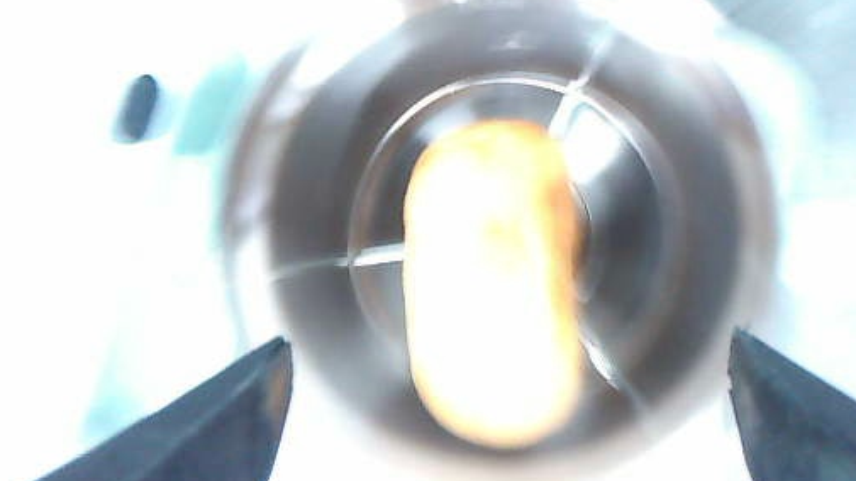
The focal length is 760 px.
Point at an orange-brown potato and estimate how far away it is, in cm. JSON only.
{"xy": [489, 278], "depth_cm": 21.5}
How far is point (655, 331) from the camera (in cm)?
25.1
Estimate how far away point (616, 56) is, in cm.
23.4
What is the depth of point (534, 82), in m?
0.26
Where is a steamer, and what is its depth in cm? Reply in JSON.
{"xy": [292, 231], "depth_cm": 23.7}
